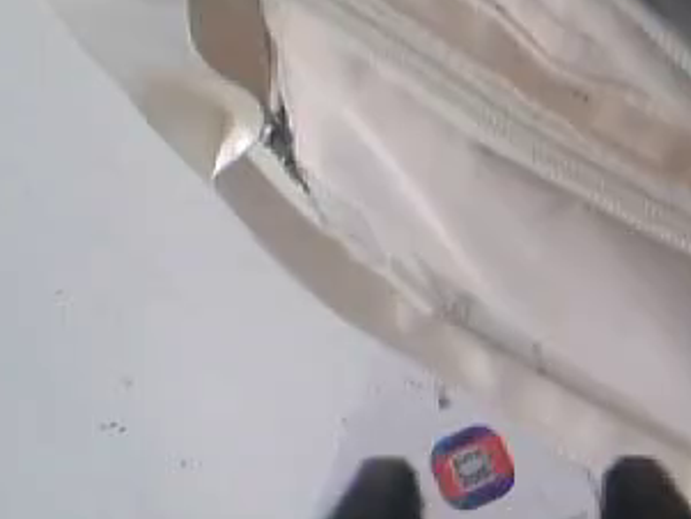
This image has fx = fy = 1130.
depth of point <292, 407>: 38.7cm
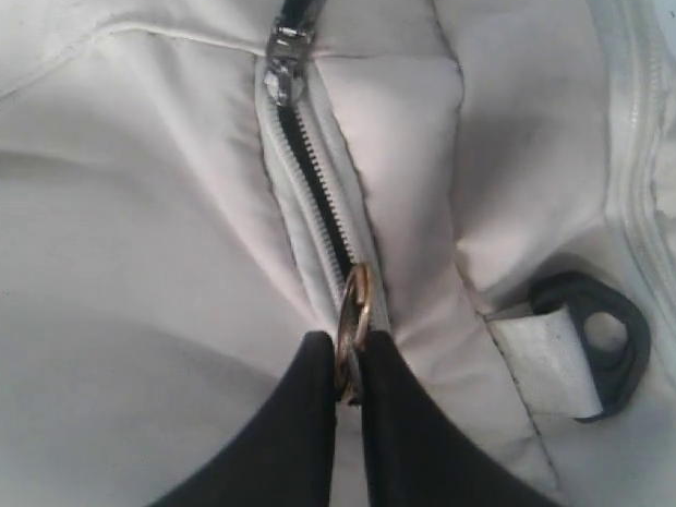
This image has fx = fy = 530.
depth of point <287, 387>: 9.3cm
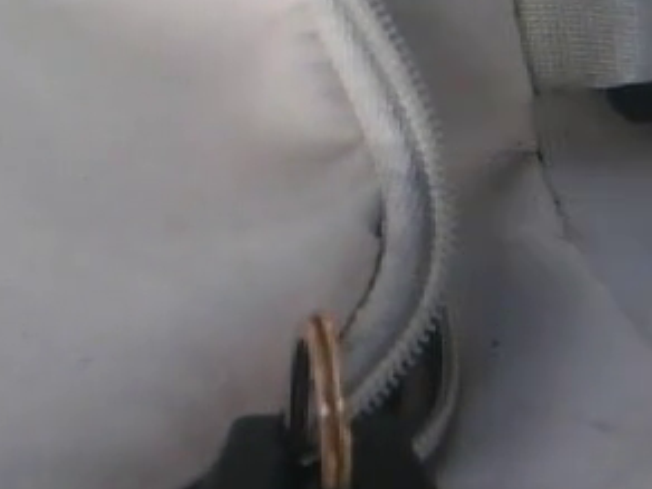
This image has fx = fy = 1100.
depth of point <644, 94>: 17.1cm
